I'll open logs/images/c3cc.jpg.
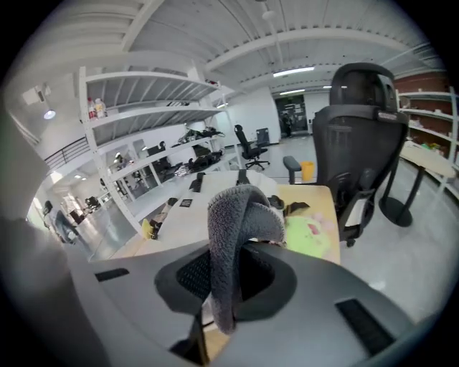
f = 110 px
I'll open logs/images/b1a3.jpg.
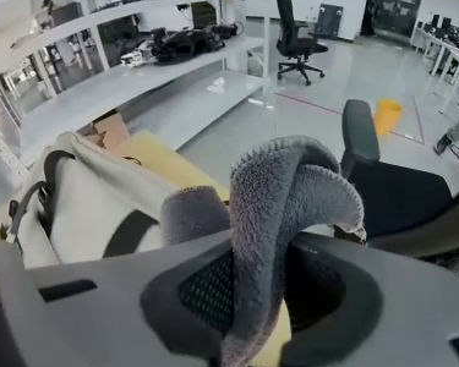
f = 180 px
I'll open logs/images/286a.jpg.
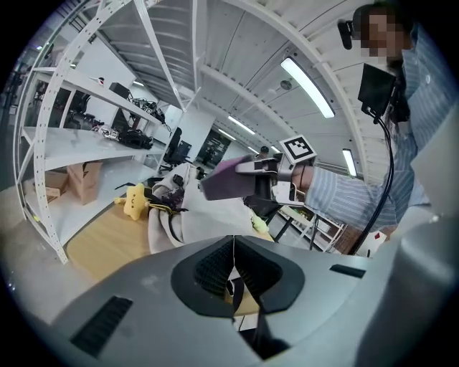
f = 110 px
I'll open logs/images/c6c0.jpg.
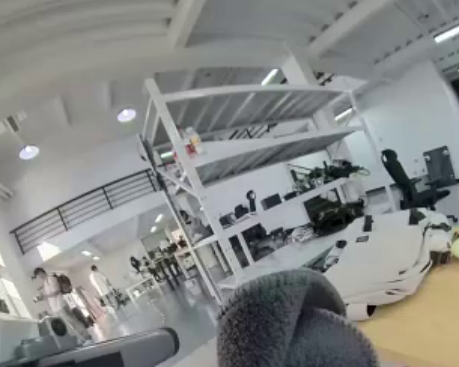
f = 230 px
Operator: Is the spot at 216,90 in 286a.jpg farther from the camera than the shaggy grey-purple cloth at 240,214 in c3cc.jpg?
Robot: Yes.
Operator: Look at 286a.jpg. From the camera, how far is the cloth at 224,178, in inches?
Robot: 11.1
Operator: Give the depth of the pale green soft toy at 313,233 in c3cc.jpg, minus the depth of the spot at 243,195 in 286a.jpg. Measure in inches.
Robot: -4.5
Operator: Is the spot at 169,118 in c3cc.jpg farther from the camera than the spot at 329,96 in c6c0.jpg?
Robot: No.
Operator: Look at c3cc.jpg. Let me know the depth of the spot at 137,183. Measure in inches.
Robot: 133.9
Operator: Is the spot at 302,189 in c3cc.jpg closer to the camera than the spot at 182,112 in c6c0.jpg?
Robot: Yes.
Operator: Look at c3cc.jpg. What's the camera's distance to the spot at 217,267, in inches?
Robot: 3.0
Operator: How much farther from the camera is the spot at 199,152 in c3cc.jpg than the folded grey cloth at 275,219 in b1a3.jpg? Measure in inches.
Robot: 172.4
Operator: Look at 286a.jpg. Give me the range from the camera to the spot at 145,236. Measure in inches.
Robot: 7.7
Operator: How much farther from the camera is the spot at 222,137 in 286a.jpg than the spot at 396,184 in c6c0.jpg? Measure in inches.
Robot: 96.9
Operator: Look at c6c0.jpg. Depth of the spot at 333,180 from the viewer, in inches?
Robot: 69.2
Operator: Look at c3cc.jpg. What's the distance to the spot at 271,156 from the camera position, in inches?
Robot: 127.4
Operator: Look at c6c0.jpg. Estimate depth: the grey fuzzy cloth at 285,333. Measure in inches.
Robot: 2.6
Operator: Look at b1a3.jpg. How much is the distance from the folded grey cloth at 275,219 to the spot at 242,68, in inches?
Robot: 92.3
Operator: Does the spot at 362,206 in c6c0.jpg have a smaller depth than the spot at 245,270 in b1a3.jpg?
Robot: No.
